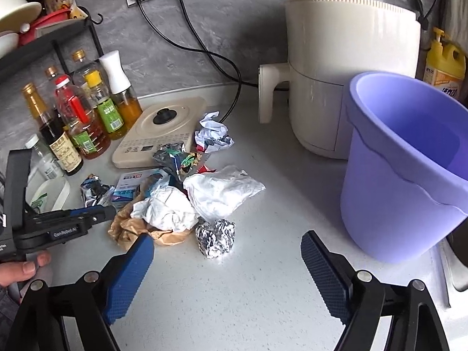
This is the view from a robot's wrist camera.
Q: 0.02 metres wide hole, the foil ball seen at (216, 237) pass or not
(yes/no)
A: no
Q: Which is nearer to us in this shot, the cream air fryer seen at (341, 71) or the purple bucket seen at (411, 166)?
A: purple bucket
